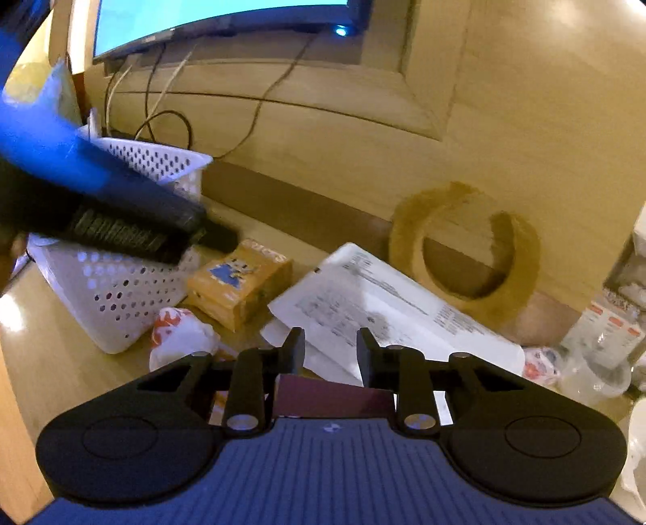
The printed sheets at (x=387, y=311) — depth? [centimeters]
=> 30.3 cm
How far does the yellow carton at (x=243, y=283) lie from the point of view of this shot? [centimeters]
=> 32.7 cm
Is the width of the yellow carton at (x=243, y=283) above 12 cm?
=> no
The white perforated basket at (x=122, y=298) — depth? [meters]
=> 0.244 m
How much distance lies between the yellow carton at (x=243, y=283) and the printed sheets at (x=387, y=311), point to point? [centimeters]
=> 16.0 cm
